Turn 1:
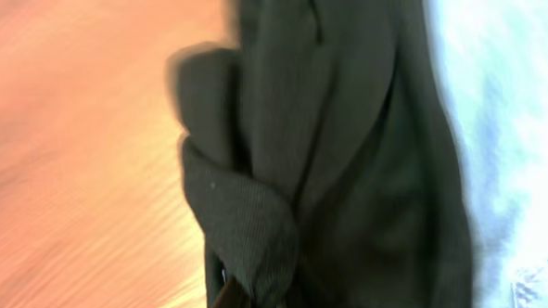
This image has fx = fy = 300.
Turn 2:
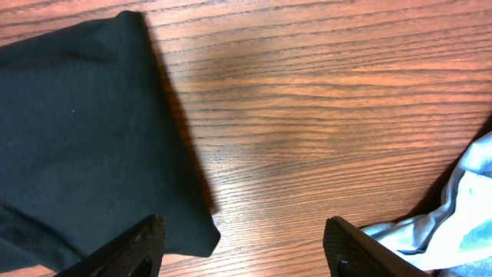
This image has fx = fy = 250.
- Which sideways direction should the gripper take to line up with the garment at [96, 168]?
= left
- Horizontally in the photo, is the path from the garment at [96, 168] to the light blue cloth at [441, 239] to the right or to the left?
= right
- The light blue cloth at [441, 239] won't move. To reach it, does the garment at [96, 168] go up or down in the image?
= down
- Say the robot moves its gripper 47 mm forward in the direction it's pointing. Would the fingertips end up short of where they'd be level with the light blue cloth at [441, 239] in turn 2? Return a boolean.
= true
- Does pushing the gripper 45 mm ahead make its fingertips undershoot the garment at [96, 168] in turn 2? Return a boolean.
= true
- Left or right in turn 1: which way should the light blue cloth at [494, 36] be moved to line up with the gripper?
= left
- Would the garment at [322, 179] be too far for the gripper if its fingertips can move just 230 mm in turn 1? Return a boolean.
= false
